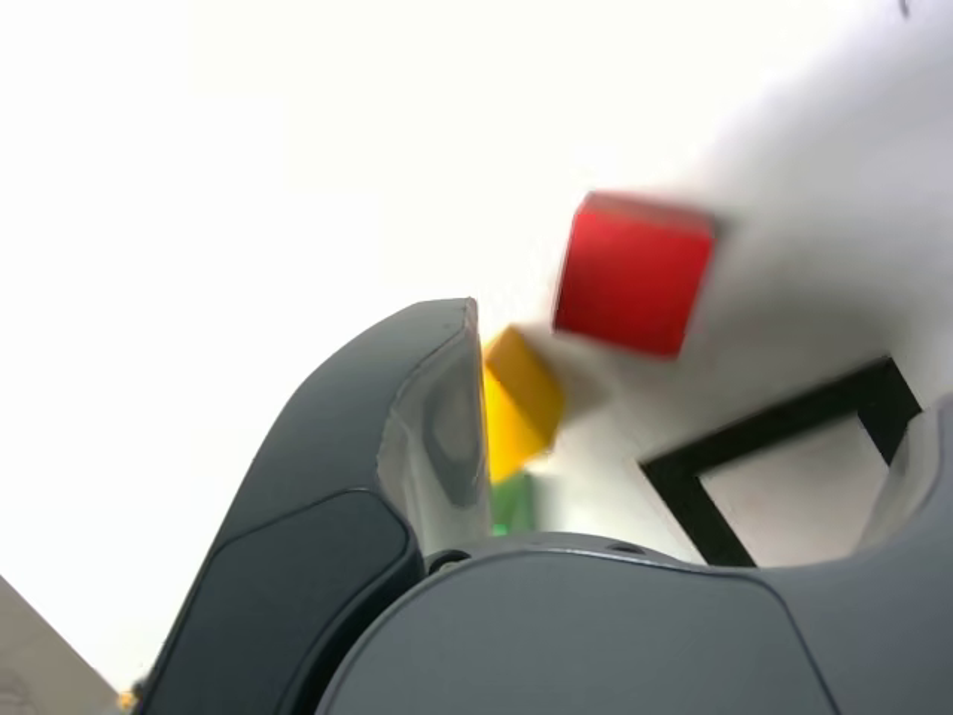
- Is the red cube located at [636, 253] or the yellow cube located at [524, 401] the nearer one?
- The red cube is the nearer one.
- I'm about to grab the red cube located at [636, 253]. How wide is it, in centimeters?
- Around 3.9 centimeters across.
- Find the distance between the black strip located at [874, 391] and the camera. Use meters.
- The camera is 0.202 meters from the black strip located at [874, 391].
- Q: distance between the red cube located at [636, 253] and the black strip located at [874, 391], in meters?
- roughly 0.109 meters
